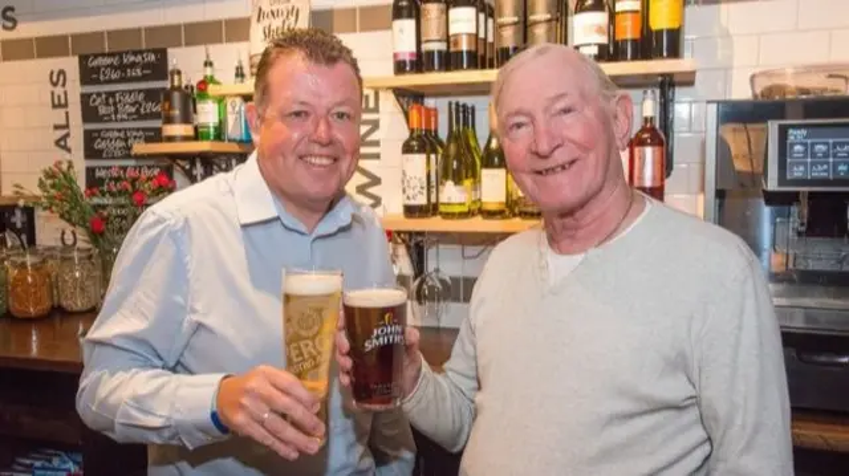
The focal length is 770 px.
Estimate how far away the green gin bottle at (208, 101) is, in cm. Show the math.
Edge pixels: (207, 47), (209, 140)
Actual size ≈ 34.2 cm
Apparent size = √((209 - 207)² + (140 - 47)²) = 93 px
Depth = focal length · actual size / apparent size = 770 · 34.2 / 93 = 283.2 cm
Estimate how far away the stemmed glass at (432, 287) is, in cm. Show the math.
Edge pixels: (437, 242), (422, 324)
Actual size ≈ 29.8 cm
Apparent size = √((437 - 422)² + (324 - 242)²) = 83 px
Depth = focal length · actual size / apparent size = 770 · 29.8 / 83 = 276.5 cm
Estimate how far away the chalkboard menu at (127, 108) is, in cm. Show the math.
Edge pixels: (81, 108), (160, 103)
Actual size ≈ 33.5 cm
Apparent size = √((160 - 81)² + (108 - 103)²) = 79 px
Depth = focal length · actual size / apparent size = 770 · 33.5 / 79 = 326.5 cm
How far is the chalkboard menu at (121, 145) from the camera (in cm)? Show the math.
Edge pixels: (83, 142), (160, 140)
Actual size ≈ 32.2 cm
Apparent size = √((160 - 83)² + (142 - 140)²) = 77 px
Depth = focal length · actual size / apparent size = 770 · 32.2 / 77 = 322.0 cm
